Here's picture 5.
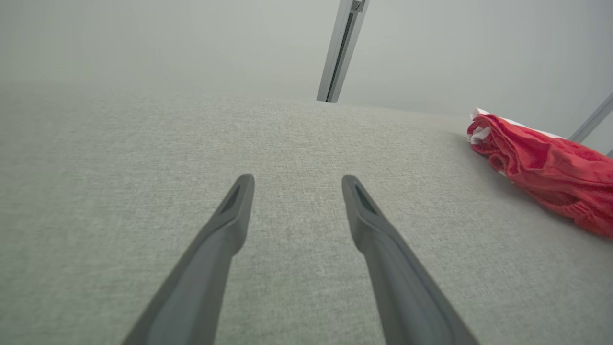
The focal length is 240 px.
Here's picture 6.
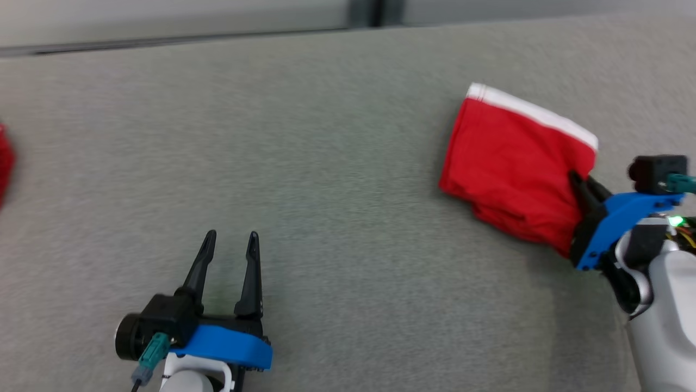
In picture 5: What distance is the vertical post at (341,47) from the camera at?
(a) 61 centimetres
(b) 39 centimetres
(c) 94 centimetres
(a)
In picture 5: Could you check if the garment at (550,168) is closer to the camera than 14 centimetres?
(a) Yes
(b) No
(b)
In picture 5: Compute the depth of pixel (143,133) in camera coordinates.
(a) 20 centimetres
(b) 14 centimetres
(a)
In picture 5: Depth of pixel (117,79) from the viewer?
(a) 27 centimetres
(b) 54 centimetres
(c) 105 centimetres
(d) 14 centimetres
(b)
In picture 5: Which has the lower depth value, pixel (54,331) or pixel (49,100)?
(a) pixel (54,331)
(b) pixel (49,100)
(a)
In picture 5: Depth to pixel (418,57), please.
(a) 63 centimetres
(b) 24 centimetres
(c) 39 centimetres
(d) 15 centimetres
(a)
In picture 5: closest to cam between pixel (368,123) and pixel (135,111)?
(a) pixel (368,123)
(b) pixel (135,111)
(b)
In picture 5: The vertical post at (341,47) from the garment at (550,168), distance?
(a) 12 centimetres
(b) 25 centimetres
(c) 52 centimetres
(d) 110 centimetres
(c)
